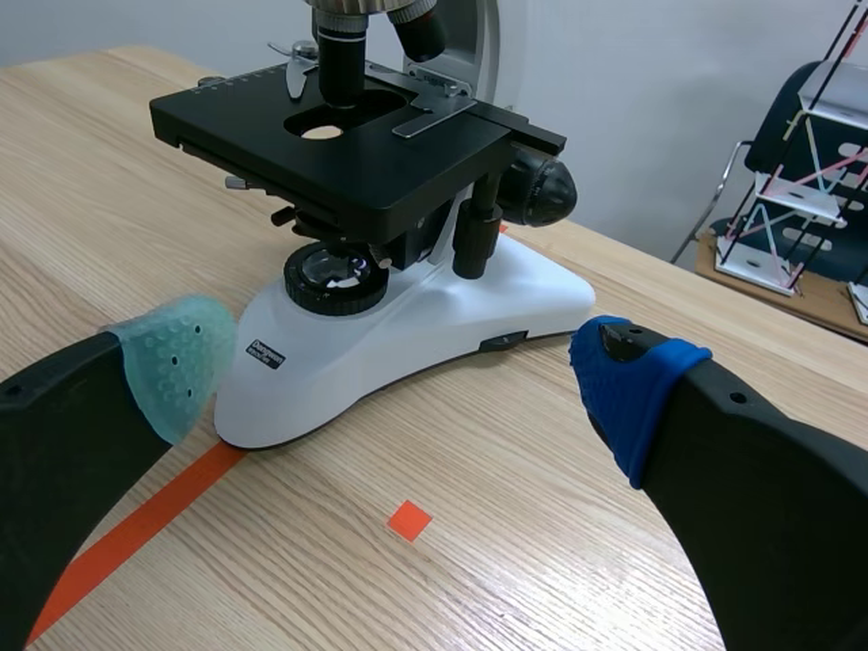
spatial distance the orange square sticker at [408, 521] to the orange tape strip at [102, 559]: 16 cm.
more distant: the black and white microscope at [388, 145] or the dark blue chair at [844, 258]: The dark blue chair.
